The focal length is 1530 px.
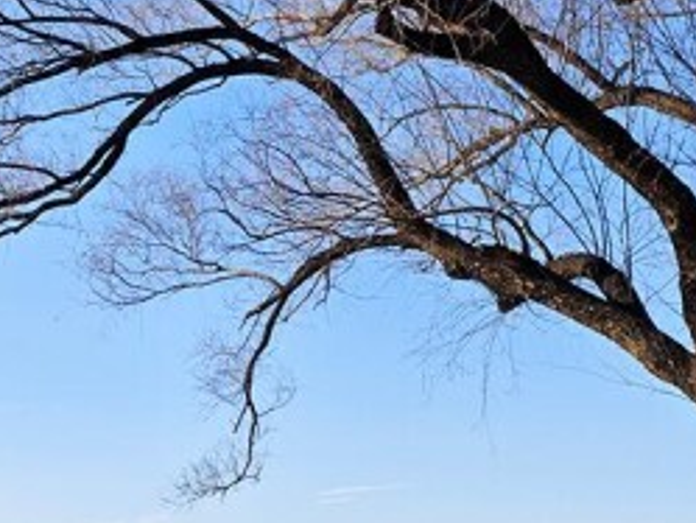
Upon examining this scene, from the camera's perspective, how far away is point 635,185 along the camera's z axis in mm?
4690

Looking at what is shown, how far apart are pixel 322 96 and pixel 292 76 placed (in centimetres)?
12

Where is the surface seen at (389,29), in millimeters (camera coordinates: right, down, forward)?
(119, -673, 4434)

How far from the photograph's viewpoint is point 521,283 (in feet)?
16.0

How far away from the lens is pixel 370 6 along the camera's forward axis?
422 cm

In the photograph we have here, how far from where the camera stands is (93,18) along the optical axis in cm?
485

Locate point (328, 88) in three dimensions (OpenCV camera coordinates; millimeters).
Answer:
(-65, -559, 4923)

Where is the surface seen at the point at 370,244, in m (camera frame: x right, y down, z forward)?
(0.07, -0.06, 5.18)

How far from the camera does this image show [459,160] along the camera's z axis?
5.11 metres

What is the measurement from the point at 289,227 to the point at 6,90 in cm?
109

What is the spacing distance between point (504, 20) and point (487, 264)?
857 mm

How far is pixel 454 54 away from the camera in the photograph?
14.7ft

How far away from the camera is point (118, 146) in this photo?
5.02 m

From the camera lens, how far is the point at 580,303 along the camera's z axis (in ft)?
15.8

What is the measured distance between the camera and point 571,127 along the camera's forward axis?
15.0 feet

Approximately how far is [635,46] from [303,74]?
1.03 meters
